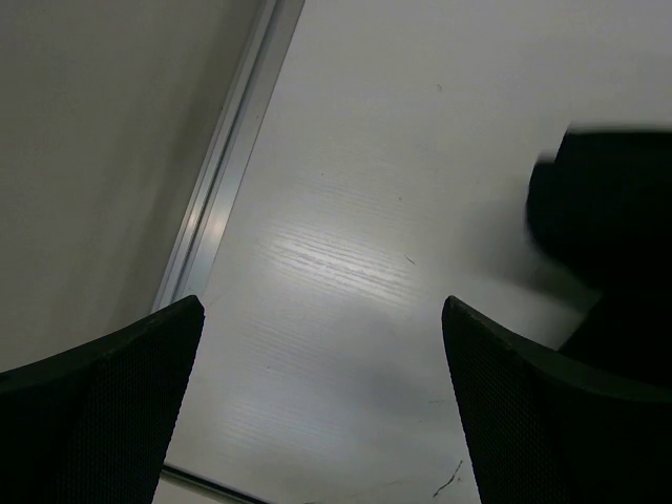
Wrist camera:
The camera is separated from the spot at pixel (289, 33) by 16 inches.
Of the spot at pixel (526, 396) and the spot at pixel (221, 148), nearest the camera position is the spot at pixel (526, 396).
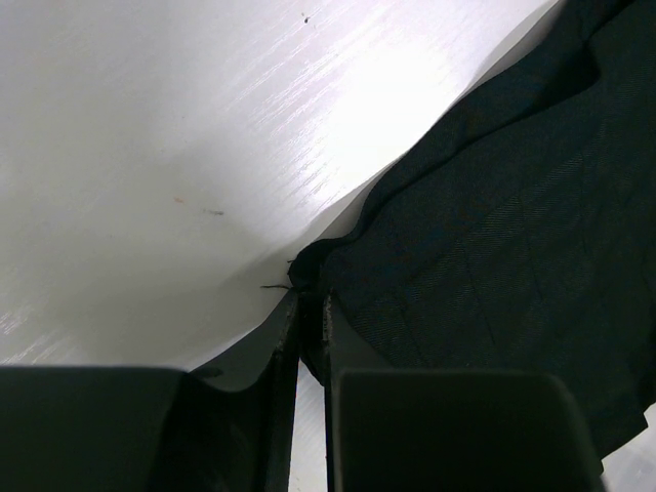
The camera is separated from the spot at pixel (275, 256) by 6 inches.
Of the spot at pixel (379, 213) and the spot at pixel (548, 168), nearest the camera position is the spot at pixel (379, 213).
